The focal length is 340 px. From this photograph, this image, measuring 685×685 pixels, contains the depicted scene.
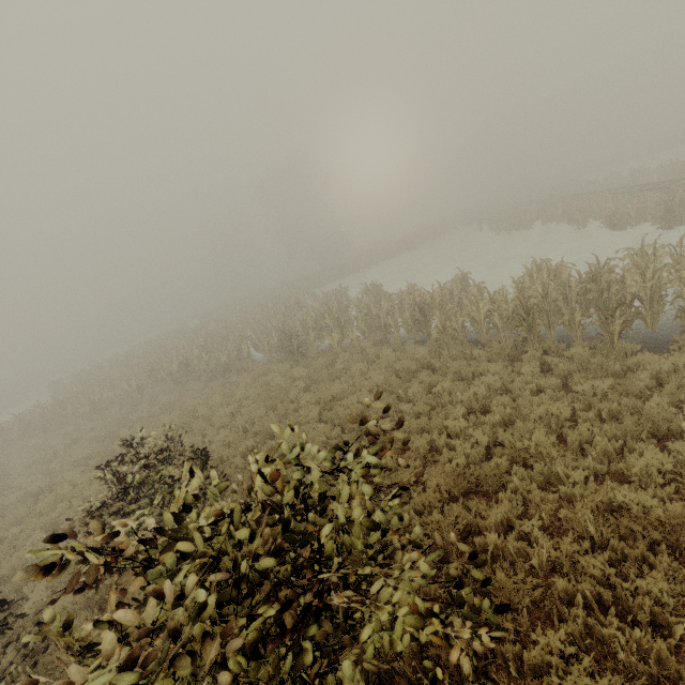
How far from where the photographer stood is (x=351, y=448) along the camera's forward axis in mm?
8516

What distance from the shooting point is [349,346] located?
54.1 feet

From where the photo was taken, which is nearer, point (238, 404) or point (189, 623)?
point (189, 623)

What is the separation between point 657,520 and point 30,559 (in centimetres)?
1309

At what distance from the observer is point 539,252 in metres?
21.7

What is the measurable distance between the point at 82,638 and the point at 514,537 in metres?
4.97

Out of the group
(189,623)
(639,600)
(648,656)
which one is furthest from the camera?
(639,600)

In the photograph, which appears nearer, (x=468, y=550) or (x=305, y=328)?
(x=468, y=550)

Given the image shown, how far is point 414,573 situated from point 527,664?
7.55 ft

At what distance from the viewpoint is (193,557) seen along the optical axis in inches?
110

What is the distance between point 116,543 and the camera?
261cm

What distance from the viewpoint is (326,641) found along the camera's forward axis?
8.29 ft

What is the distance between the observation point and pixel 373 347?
13617 mm

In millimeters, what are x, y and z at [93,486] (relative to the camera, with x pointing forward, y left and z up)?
(10383, 7544, -4364)

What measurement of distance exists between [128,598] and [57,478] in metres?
9.40

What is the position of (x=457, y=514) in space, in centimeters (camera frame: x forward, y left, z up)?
(541, -182, -272)

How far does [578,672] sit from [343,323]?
14821mm

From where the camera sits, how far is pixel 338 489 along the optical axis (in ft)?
8.80

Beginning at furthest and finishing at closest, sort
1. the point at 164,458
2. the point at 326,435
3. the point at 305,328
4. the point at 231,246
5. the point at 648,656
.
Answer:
the point at 231,246 → the point at 305,328 → the point at 326,435 → the point at 164,458 → the point at 648,656

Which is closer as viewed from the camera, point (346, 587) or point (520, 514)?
point (346, 587)
